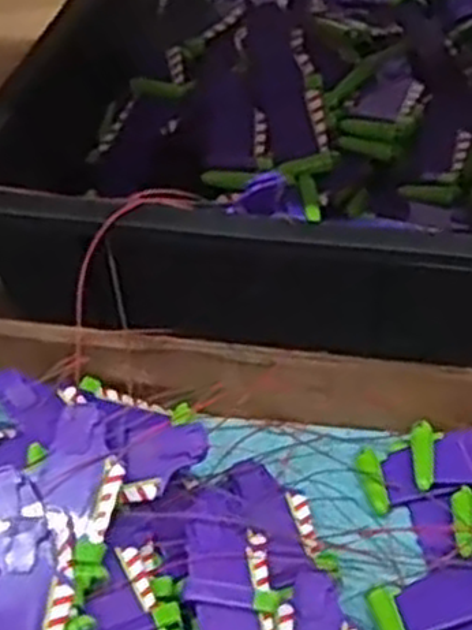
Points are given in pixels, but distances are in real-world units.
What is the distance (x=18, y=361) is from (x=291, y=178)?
19.6 centimetres

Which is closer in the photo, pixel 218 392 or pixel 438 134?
pixel 218 392

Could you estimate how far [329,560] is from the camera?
487 mm

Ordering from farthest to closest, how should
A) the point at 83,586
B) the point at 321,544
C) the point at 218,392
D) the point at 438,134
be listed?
the point at 438,134 > the point at 218,392 > the point at 321,544 > the point at 83,586

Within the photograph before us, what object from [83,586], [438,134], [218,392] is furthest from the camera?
[438,134]

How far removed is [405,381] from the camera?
1.762 feet

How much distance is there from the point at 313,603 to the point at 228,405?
0.462 feet

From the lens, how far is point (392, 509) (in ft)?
1.70

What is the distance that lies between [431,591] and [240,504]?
11.1cm

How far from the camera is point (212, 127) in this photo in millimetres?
622

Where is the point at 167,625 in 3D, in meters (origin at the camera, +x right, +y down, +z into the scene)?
(-0.031, 0.144, 0.442)

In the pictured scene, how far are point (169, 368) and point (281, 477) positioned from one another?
3.58 inches

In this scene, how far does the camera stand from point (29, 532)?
45.1cm

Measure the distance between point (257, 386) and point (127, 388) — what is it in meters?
0.08

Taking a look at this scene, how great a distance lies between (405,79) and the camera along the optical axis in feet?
2.13

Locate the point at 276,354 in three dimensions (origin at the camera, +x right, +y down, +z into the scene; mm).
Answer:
(24, 23, 544)

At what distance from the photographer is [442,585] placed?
46.5 centimetres

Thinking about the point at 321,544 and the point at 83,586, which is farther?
the point at 321,544

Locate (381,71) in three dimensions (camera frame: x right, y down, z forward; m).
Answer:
(0.101, -0.167, 0.662)

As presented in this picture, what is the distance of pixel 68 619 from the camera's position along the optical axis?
43.0 cm

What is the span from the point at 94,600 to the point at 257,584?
3.02 inches

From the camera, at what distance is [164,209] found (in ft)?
1.55
